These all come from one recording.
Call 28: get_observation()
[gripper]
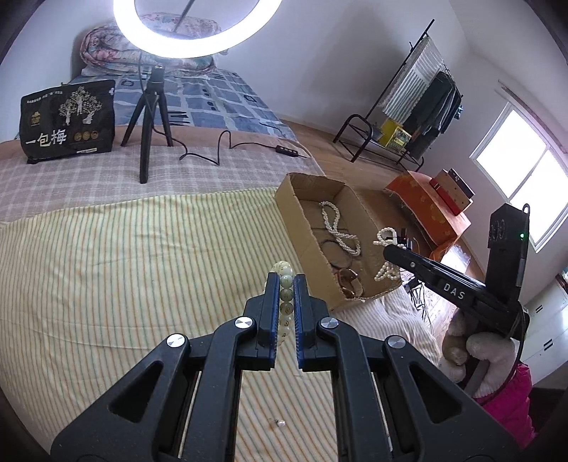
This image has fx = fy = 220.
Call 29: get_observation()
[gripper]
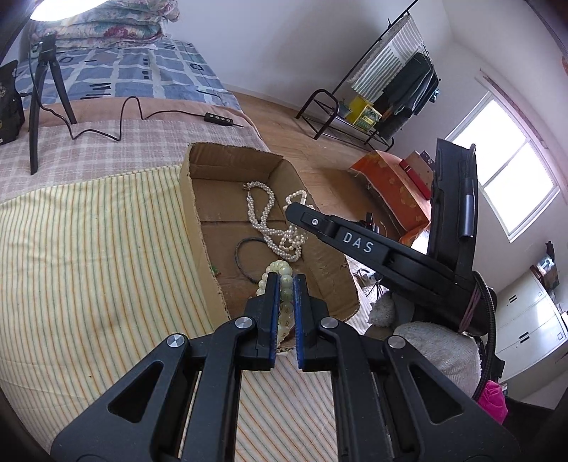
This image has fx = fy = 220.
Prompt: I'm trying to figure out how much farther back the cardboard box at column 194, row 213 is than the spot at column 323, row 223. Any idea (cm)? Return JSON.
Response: {"estimate_cm": 5.1}

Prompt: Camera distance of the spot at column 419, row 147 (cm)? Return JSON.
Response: {"estimate_cm": 253.7}

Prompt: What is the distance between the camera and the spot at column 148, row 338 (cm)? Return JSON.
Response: {"estimate_cm": 15.4}

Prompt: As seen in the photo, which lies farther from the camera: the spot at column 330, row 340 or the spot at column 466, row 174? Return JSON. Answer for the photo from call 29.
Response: {"estimate": "spot at column 466, row 174"}

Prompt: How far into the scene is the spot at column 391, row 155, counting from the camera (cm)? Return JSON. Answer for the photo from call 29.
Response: {"estimate_cm": 168.4}

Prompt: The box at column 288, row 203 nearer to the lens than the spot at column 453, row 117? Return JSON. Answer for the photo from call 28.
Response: {"estimate": true}

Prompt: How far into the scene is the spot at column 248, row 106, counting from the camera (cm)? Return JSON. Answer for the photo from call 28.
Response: {"estimate_cm": 82.3}

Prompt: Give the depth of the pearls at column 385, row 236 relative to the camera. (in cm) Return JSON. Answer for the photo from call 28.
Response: {"estimate_cm": 23.8}

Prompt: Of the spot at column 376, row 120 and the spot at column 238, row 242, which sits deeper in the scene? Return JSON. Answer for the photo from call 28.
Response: {"estimate": "spot at column 376, row 120"}

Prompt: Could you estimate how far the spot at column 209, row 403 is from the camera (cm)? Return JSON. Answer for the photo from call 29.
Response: {"estimate_cm": 3.9}

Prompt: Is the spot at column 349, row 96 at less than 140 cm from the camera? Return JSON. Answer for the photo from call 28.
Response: {"estimate": false}

